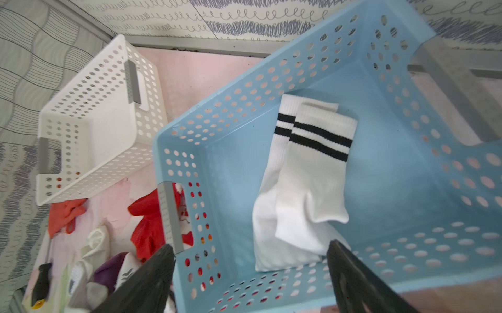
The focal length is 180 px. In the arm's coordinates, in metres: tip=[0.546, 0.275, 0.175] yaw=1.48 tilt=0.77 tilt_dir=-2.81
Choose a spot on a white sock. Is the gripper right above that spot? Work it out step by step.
White sock: pixel (311, 151)
Going straight down, the gripper lands at: (279, 230)
Error right in the image ~ 0.032 m
Error up in the image ~ 0.079 m
Image right, in the arm's axes = (cos(yaw), sin(yaw)) = (cos(1.48), sin(1.48)) = (0.091, 0.996)
Image up, in the arm's axes = (-sin(yaw), cos(yaw)) = (-0.996, 0.091)
Move = error right * image right + error up * image up = 0.032 * (0.091, 0.996) + 0.079 * (-0.996, 0.091) = (-0.076, 0.039) m
Goal = tip + move = (0.546, 0.275) + (-0.076, 0.039) = (0.470, 0.314) m
Length of the move = sqrt((-0.076)**2 + 0.039**2) = 0.085 m
Lined up (within 0.02 m)? 0.085 >= 0.02, so no
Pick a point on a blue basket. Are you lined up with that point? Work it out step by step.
Blue basket: pixel (421, 230)
Going straight down, the gripper lands at: (279, 230)
Error right in the image ~ 0.125 m
Error up in the image ~ -0.001 m
Image right, in the arm's axes = (cos(yaw), sin(yaw)) = (cos(1.48), sin(1.48)) = (0.091, 0.996)
Image up, in the arm's axes = (-sin(yaw), cos(yaw)) = (-0.996, 0.091)
Move = error right * image right + error up * image up = 0.125 * (0.091, 0.996) + (-0.001) * (-0.996, 0.091) = (0.012, 0.124) m
Goal = tip + move = (0.546, 0.275) + (0.012, 0.124) = (0.558, 0.399) m
Length of the move = sqrt(0.012**2 + 0.124**2) = 0.125 m
Lined up (within 0.02 m)? 0.125 >= 0.02, so no
